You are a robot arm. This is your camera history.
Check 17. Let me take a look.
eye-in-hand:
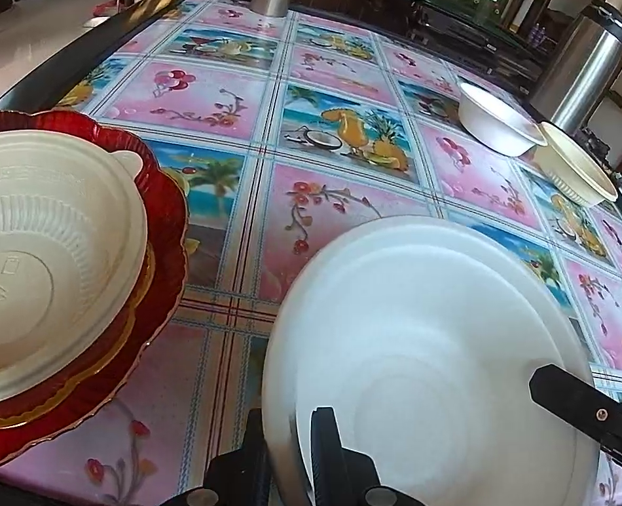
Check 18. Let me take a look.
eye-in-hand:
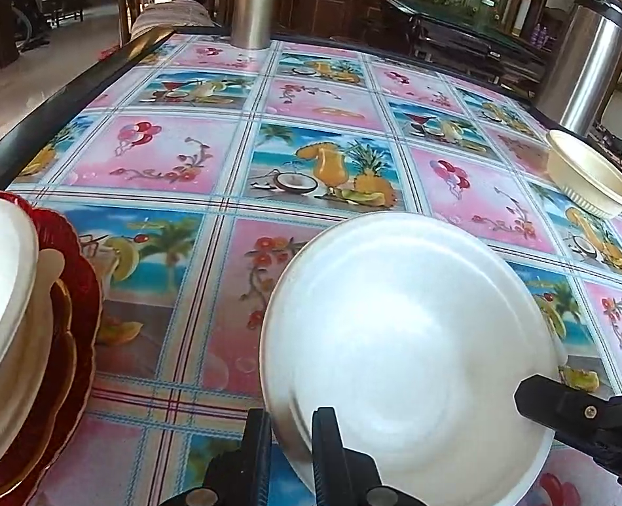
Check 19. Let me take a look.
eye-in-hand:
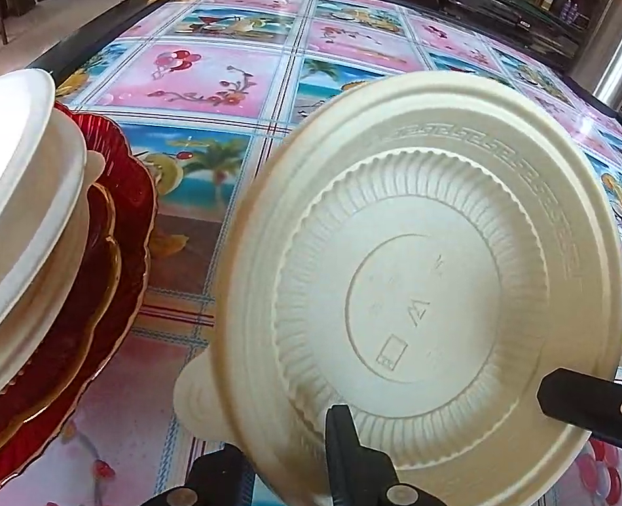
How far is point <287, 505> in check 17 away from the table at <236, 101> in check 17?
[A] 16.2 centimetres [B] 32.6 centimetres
[B]
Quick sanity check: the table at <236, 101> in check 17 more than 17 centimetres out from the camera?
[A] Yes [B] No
[A]
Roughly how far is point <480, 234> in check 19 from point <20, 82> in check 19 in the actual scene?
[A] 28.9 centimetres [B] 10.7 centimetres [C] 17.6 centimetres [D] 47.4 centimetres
[C]
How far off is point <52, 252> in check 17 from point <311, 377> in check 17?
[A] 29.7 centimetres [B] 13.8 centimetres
[B]
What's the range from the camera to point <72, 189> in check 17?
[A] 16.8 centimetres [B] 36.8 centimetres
[A]
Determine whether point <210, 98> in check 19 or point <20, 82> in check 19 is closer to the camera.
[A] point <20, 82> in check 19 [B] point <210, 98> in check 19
[A]
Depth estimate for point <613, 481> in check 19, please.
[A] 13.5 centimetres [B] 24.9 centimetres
[A]
